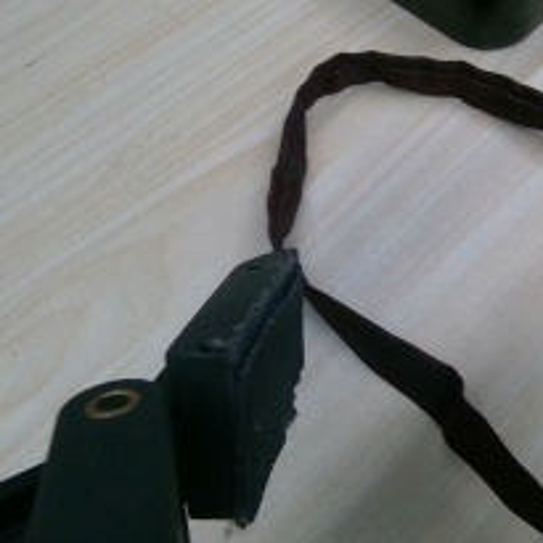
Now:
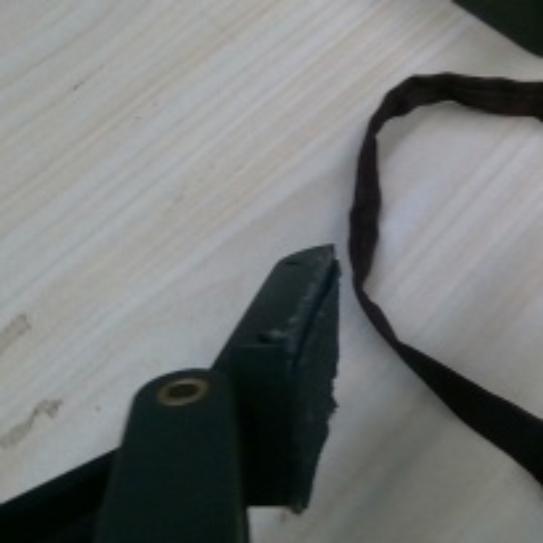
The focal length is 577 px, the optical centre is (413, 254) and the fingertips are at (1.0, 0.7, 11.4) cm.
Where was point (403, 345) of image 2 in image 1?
[319, 295]
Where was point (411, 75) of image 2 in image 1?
[340, 52]
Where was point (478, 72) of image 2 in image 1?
[401, 52]
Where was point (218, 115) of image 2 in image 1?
[161, 91]
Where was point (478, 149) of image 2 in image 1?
[402, 125]
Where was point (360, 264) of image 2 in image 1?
[281, 221]
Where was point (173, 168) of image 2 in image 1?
[114, 136]
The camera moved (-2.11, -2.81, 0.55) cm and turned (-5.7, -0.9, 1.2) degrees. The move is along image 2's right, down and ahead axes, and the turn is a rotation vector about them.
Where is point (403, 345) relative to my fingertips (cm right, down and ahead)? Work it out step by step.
In image 1: (319, 295)
Lens distortion: small
Corrected for the turn = (319, 295) rotated by (5.7, 0.9, -1.2) degrees = (329, 239)
Shift in y = 239 - 345 = -106 px
Pixels from centre = 239 - 254 = -15 px
Depth = (focal length * move down - pixels from centre * move ahead) / shift = (577 * (-2.81) - (-15) * 0.55) / (-106) = (-1621.37 - (-8.25)) / (-106) = -1613.12 / (-106) = 15.2 cm
Right of the camera = (x - centre x) * depth / focal length = (403 - 413) * 15.2 / 577 = -0.3 cm
Down from the camera = (y - centre y) * depth / focal length = (345 - 254) * 15.2 / 577 = 2.4 cm
From the fingertips = (right, down, depth) - fingertips = (-0.3, 2.4, 15.2) - (1.0, 0.7, 11.4) = (-1.3, 1.7, 3.8) cm
Would closing now pinch that exact spot? no
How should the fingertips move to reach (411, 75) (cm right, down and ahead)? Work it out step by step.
In image 1: (340, 52)
Lens distortion: small
Corrected for the turn = (340, 52) rotated by (5.7, 0.9, -1.2) degrees = (341, -13)
Shift in y = -13 - 75 = -88 px
Pixels from centre = -13 - 254 = -267 px
Depth = (focal length * move down - pixels from centre * move ahead) / shift = (577 * (-2.81) - (-267) * 0.55) / (-88) = (-1621.37 - (-146.85)) / (-88) = -1474.52 / (-88) = 16.8 cm
Right of the camera = (x - centre x) * depth / focal length = (411 - 413) * 16.8 / 577 = -0.1 cm
Down from the camera = (y - centre y) * depth / focal length = (75 - 254) * 16.8 / 577 = -5.2 cm
From the fingertips = (right, down, depth) - fingertips = (-0.1, -5.2, 16.8) - (1.0, 0.7, 11.4) = (-1.1, -5.9, 5.4) cm
Would closing now pinch that exact spot? no
